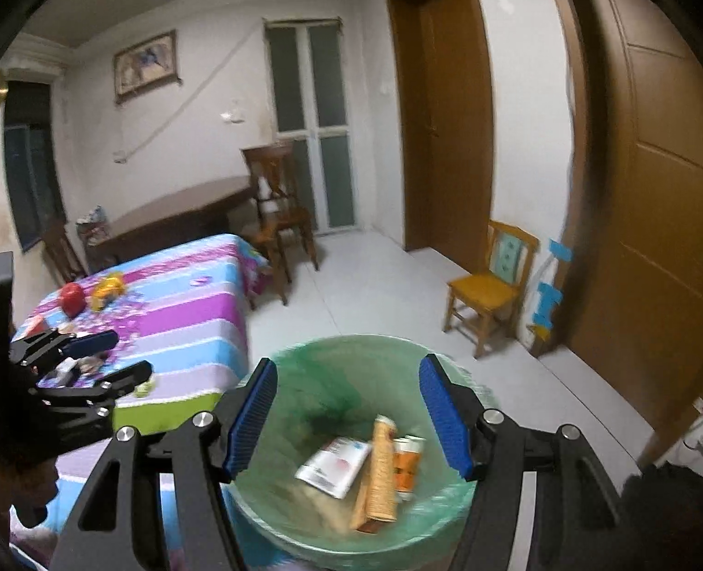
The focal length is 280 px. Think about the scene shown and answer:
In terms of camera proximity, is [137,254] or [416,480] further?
[137,254]

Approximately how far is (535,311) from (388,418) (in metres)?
1.009

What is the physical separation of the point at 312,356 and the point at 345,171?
7.384ft

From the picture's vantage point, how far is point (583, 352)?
93.6cm

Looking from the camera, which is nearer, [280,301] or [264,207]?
[280,301]

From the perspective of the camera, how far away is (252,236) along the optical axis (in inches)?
62.62

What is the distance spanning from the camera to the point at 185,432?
0.218 ft

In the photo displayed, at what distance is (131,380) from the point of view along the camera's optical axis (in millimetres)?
142

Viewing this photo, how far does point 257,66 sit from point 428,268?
6.604 feet

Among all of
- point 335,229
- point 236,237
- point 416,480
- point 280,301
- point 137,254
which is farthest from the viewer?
point 335,229

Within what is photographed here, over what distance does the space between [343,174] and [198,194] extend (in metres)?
1.299

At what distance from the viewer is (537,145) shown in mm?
791

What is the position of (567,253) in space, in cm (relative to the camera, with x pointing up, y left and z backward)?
(12.4, -77.6, -79.5)

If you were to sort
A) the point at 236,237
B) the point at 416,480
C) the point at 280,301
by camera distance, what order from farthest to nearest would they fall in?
the point at 280,301
the point at 236,237
the point at 416,480

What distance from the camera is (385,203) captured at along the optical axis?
7.346ft

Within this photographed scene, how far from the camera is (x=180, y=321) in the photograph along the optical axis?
349 mm

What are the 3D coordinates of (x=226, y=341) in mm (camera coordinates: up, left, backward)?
(-68, 153, -317)

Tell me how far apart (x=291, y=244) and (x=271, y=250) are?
2.332 feet

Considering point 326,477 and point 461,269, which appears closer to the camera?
point 326,477

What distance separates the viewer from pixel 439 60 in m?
1.266

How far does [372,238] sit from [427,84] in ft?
4.334

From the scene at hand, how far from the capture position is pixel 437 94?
1.431 m

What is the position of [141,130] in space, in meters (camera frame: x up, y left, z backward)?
(1.229, 1.624, -1.489)
